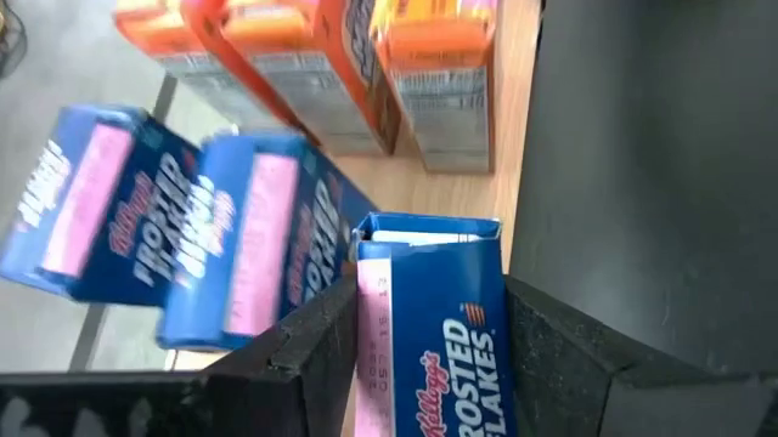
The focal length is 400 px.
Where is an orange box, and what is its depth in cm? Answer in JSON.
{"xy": [430, 34], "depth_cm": 12.8}
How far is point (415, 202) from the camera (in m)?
0.241
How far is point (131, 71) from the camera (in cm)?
164.3
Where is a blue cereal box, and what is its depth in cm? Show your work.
Location: (433, 362)
Opposite edges: (359, 325), (507, 325)
Apparent size = 507 − 359 = 148 px
True size ≈ 3.5 cm
Distance from the camera = focal length × true size / apparent size = 400 × 3.5 / 148 = 9.5 cm
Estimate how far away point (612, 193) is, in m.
0.257
